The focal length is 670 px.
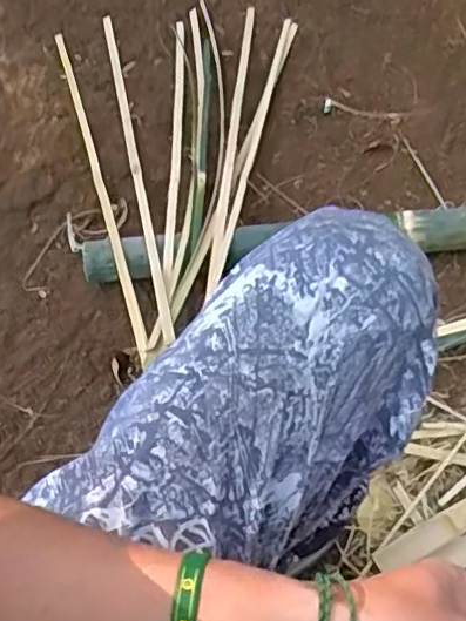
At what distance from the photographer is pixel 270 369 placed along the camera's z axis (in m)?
0.380

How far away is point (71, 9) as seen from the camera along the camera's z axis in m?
1.210

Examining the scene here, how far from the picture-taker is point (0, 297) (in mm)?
930

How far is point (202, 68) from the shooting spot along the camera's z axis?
110.3 centimetres

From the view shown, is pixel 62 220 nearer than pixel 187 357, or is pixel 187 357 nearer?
pixel 187 357

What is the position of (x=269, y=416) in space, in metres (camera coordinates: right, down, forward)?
(0.020, 0.061, 0.385)

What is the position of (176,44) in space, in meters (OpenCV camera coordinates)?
(-0.095, -0.441, 1.142)

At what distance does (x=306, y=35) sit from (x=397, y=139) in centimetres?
26.1

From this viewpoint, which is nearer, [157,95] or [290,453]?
[290,453]

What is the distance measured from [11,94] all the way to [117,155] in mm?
277

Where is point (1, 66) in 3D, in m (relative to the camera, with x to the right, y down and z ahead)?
(-0.395, -0.414, 1.154)

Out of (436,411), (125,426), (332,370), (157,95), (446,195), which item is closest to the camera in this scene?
(332,370)

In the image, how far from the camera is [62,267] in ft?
3.080

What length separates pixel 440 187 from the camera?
38.29 inches

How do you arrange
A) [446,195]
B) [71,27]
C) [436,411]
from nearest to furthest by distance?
1. [436,411]
2. [446,195]
3. [71,27]

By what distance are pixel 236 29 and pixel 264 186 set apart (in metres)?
0.340

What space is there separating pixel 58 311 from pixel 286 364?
1.909 feet

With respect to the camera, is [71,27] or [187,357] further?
[71,27]

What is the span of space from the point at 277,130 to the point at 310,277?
28.00 inches

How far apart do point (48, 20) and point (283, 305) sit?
3.417ft

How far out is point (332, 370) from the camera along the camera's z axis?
378mm

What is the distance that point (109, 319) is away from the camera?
883mm

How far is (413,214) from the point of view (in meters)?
0.880
